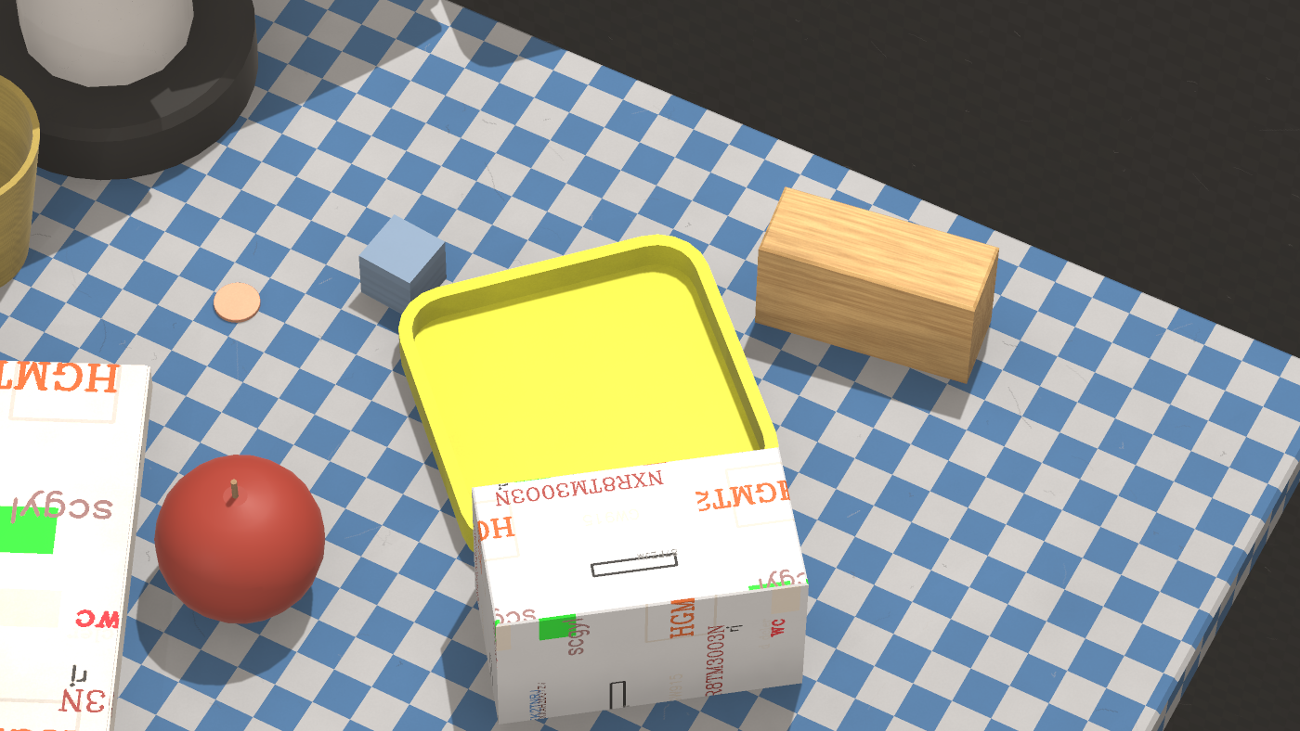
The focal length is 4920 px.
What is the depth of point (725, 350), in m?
2.07
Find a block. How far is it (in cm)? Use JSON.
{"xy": [401, 264], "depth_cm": 208.0}
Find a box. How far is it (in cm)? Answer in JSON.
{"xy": [639, 584], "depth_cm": 193.1}
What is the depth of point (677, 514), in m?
1.95
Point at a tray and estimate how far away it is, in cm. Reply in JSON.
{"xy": [579, 368], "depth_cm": 207.9}
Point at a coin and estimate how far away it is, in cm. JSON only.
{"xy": [237, 302], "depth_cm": 209.8}
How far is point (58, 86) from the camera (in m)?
2.12
